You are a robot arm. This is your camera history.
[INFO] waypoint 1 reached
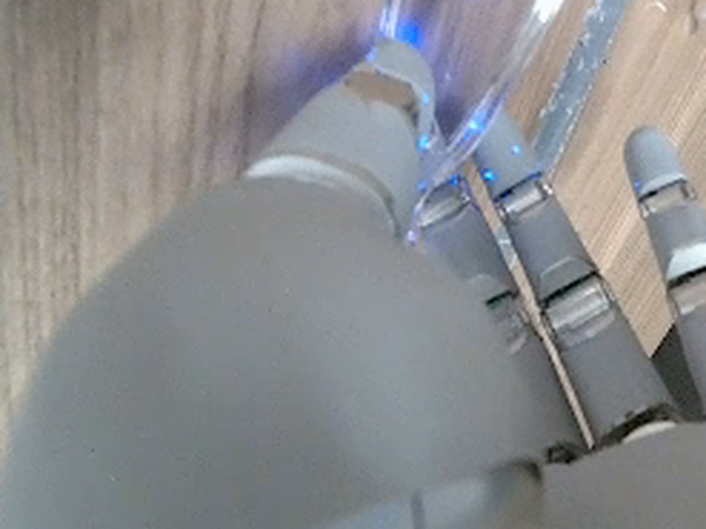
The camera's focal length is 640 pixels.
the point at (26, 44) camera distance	5.2 inches
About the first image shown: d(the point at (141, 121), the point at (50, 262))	1.4 inches
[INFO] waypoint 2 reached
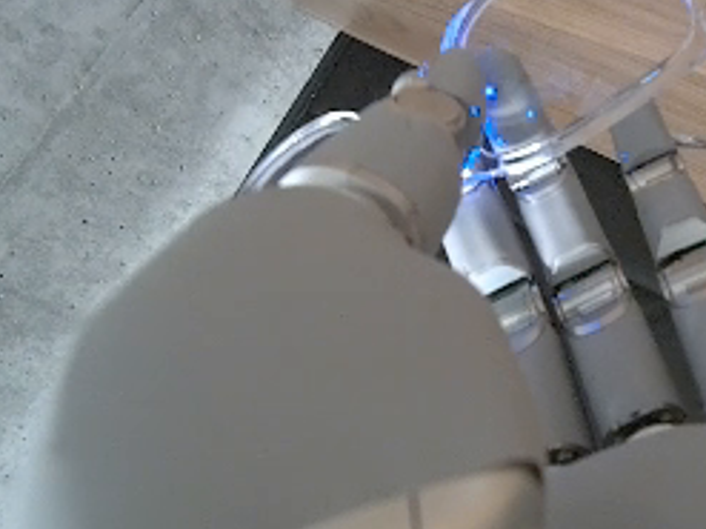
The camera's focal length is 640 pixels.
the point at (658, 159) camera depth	5.0 inches
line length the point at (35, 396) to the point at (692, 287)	40.9 inches
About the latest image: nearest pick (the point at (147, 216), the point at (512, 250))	the point at (512, 250)
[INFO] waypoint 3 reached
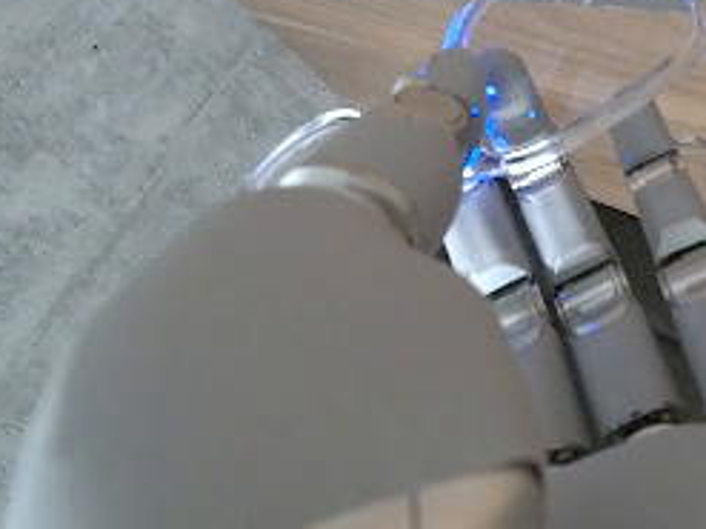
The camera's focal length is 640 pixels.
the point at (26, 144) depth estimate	34.1 inches
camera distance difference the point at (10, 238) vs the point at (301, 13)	5.9 inches
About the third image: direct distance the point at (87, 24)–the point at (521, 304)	33.0 inches
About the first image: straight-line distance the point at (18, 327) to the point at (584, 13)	6.5 inches
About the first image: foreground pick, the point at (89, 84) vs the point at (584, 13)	the point at (89, 84)
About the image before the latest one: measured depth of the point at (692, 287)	4.2 inches
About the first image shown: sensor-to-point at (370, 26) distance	6.3 inches
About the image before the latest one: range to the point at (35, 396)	40.4 inches
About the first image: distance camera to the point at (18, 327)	6.6 inches
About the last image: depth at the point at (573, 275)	4.7 inches
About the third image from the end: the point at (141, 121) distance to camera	5.9 inches
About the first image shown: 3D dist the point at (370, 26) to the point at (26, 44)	2.6 inches
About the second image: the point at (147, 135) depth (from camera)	37.6 inches
